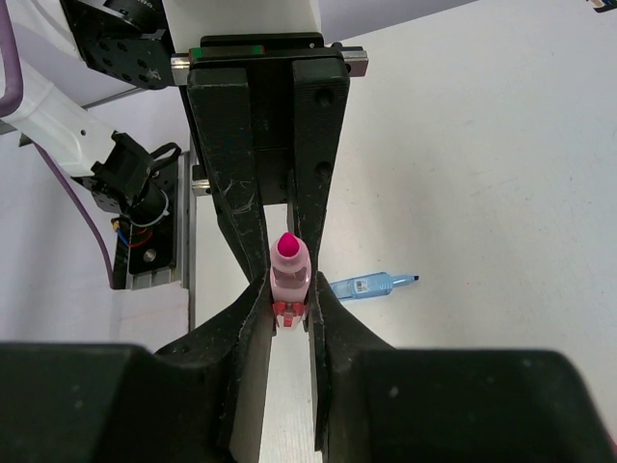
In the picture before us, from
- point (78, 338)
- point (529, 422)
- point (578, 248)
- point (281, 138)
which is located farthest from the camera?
point (78, 338)

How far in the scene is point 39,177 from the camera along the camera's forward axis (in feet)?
2.246

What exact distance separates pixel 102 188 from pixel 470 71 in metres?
0.548

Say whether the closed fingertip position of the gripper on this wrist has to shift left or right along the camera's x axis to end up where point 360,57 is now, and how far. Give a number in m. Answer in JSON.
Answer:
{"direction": "right", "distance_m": 0.028}

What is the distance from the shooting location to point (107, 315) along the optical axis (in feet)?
1.701

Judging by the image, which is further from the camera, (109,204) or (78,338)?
(78,338)

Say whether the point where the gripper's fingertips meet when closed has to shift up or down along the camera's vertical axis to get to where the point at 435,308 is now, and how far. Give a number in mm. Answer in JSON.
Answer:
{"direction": "down", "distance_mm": 64}

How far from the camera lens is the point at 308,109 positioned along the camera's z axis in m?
0.147

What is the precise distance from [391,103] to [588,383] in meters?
0.433

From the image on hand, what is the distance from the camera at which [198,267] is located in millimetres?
519

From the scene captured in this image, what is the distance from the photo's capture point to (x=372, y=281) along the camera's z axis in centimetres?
44.3

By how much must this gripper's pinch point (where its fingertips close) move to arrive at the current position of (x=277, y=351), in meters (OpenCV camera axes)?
(-0.031, 0.117, 0.292)

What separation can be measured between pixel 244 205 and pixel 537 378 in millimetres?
142

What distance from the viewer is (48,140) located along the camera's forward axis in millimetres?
400

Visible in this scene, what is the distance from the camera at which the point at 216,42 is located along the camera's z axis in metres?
0.144

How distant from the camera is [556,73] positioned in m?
0.536

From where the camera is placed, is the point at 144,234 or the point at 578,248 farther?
the point at 144,234

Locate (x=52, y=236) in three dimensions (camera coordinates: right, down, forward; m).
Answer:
(-0.420, 0.000, 0.612)

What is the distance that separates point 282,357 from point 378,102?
0.402 metres

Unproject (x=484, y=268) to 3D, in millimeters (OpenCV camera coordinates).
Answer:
(203, 36, 433)

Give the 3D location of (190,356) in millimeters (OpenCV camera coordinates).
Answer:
(-22, 22, 69)

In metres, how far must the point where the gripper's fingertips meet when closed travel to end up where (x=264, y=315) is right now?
0.043

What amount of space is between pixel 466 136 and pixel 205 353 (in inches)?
21.04

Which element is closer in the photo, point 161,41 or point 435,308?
point 161,41

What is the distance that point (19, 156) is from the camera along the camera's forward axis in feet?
2.378

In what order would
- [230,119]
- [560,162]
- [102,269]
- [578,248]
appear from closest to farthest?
[230,119]
[578,248]
[560,162]
[102,269]

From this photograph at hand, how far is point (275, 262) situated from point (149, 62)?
174mm
